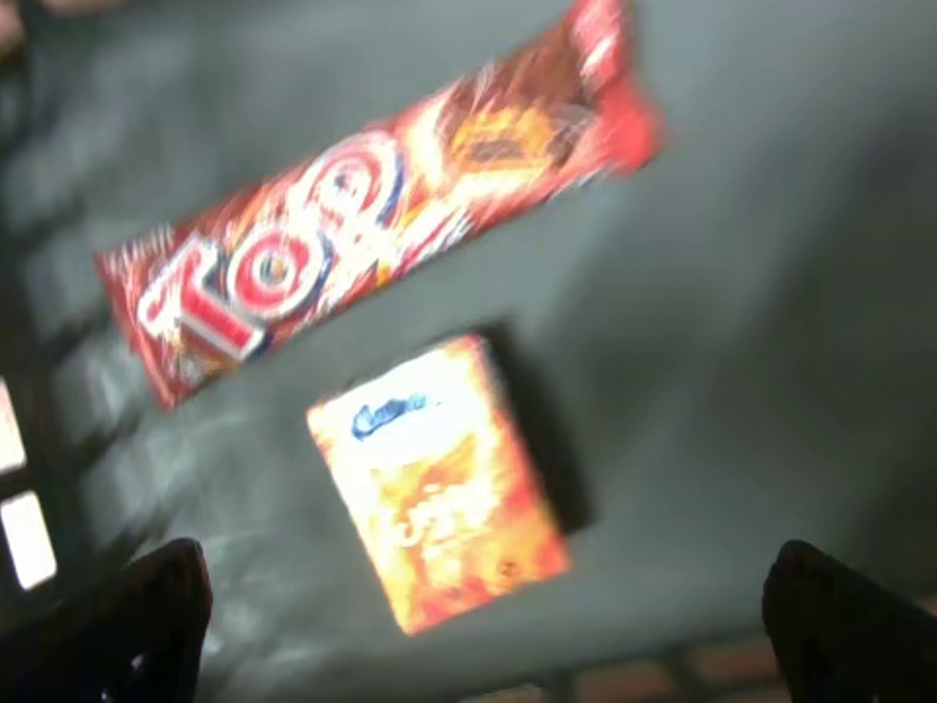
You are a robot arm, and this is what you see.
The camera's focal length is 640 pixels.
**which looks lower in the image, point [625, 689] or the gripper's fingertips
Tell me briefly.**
In the image, point [625, 689] appears lower than the gripper's fingertips.

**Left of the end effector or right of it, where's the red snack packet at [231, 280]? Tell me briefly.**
Left, no doubt.

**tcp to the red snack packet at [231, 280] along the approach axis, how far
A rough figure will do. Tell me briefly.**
4 inches along the approach axis.

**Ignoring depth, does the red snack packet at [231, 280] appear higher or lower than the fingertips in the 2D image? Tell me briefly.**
In the 2D image, the red snack packet at [231, 280] appears higher than the fingertips.

